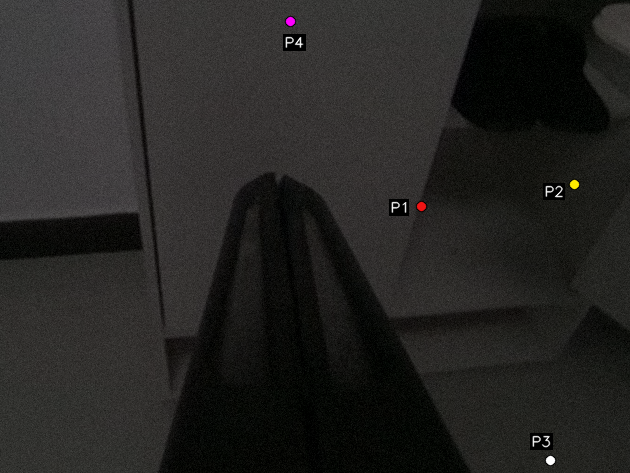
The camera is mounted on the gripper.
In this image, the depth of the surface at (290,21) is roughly four hundred ninety-six millimetres.
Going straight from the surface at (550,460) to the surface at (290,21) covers six hundred ninety-seven millimetres.
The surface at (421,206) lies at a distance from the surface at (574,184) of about two hundred three millimetres.
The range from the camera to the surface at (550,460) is eight hundred seventy-six millimetres.
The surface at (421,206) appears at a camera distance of nine hundred thirty-six millimetres.
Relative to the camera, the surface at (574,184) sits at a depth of eight hundred sixty-six millimetres.
